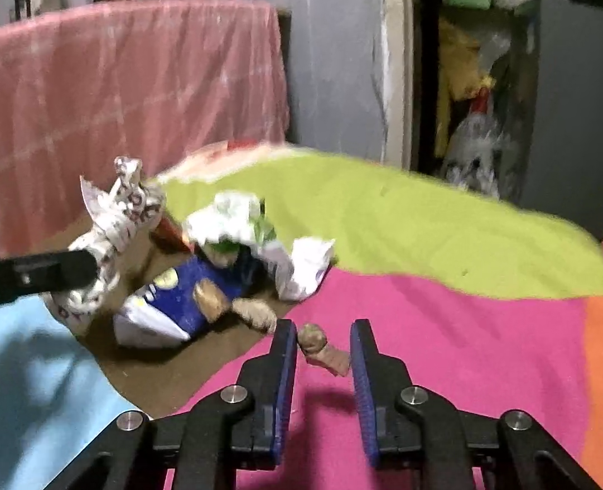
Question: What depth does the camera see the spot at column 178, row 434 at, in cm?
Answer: It's roughly 6.8 cm from the lens.

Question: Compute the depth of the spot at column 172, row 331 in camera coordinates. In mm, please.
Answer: 163 mm or so.

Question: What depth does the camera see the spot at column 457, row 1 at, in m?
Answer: It's 1.240 m away.

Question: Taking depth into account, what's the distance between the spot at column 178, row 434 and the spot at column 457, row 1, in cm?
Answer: Around 187.6 cm, point to point.

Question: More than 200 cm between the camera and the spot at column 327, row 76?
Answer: No

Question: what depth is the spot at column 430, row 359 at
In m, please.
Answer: Roughly 0.150 m.

